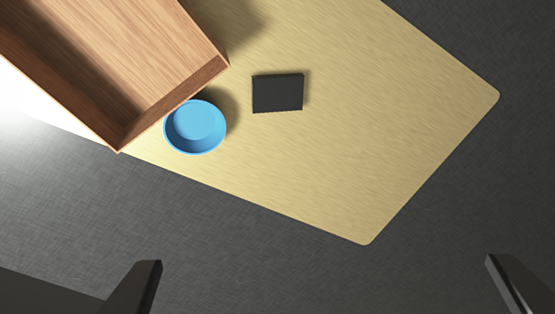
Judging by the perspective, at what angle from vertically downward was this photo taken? About 34°
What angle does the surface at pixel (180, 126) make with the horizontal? About 0°
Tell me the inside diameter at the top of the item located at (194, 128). About 6.3 centimetres
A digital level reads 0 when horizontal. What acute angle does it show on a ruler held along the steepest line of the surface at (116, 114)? About 0°
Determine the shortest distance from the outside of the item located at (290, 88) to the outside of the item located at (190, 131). About 3.4 centimetres
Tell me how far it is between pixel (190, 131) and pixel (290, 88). About 12.3 centimetres
